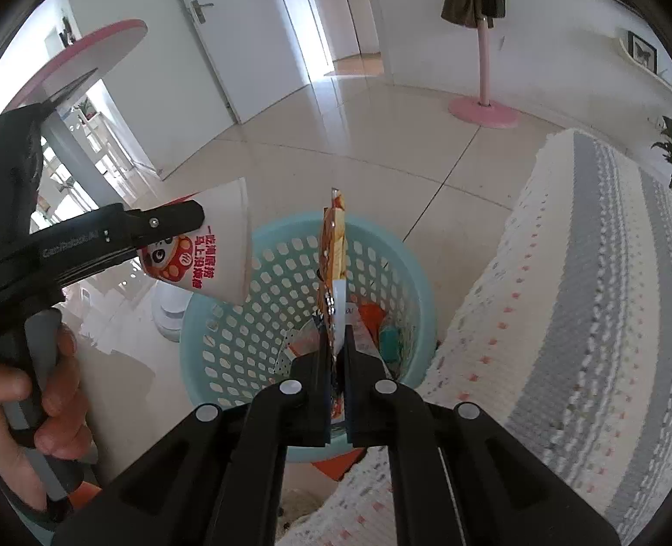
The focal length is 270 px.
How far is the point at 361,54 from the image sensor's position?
7.748 feet

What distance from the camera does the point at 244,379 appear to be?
1.036 ft

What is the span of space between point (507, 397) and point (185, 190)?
1488mm

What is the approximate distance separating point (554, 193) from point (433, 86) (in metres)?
1.567

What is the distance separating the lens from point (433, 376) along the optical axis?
0.498ft

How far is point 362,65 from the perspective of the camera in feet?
6.436

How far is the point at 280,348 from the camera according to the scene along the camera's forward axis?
41.8 centimetres

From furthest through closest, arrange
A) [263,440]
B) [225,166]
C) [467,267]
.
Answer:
1. [225,166]
2. [467,267]
3. [263,440]

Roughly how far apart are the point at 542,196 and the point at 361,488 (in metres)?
0.281

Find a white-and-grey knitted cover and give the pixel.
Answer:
(567, 293)

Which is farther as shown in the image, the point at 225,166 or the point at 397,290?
the point at 225,166

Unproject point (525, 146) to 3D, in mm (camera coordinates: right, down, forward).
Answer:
(799, -532, 824)

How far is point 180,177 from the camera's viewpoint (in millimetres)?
1320

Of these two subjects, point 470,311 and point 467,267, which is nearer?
point 470,311

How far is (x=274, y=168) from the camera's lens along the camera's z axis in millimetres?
1064

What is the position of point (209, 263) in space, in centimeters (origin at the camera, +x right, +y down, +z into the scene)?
(-7.8, -0.6, 15.1)

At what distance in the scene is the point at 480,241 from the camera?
2.075 ft

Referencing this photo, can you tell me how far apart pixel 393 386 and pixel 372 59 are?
10.037 feet
